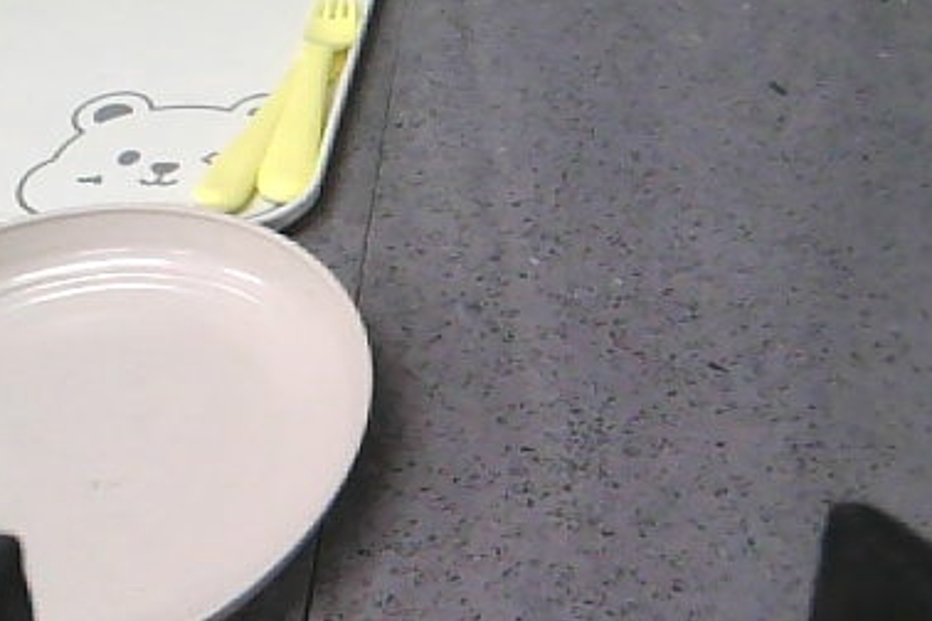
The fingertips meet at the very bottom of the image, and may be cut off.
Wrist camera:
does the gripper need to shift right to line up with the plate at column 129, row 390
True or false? false
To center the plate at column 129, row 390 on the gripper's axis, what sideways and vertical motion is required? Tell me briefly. Go 10.1 centimeters left and 10.8 centimeters down.
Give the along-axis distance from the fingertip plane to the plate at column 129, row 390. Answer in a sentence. The approach-axis offset between the TCP and the plate at column 129, row 390 is 27.0 centimeters.
